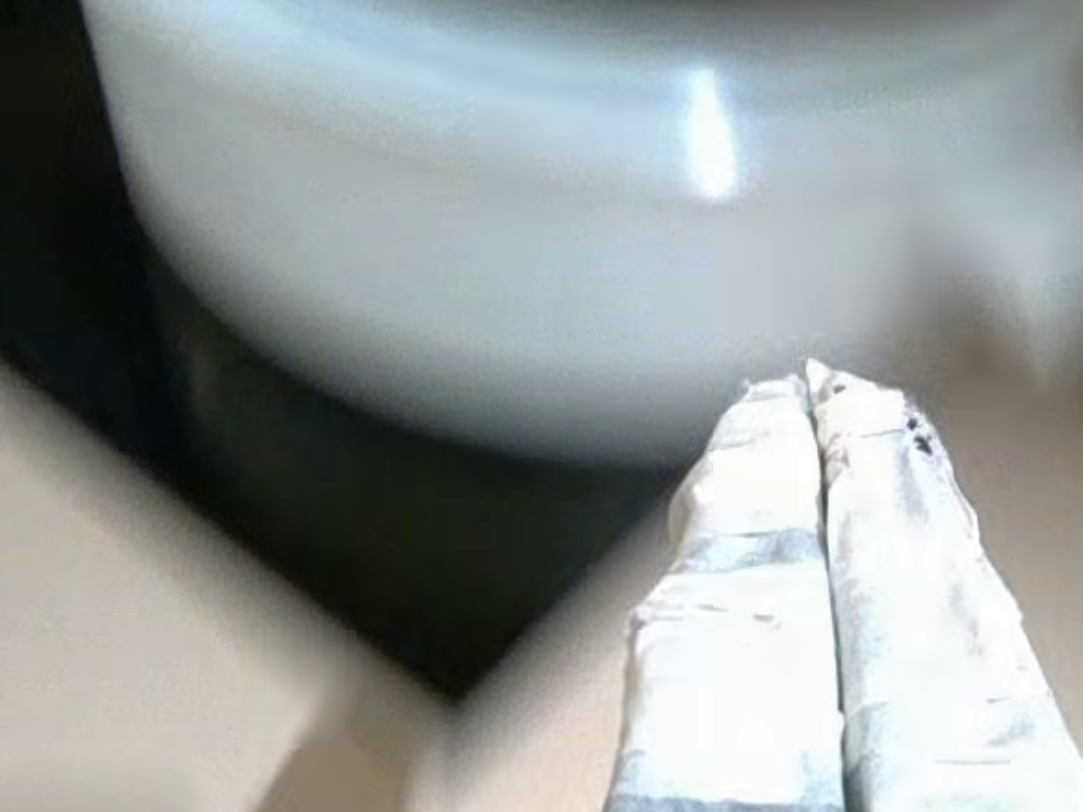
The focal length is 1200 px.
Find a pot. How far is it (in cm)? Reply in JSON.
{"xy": [491, 225], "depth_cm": 29.7}
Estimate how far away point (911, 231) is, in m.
0.337
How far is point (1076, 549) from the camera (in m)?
0.342
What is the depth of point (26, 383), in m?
0.313
